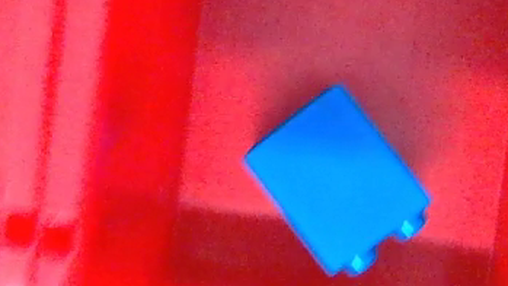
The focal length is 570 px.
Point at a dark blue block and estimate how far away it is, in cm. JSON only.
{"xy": [347, 193], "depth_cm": 14.2}
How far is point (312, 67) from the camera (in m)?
0.178
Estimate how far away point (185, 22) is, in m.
0.167
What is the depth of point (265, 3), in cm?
18.0
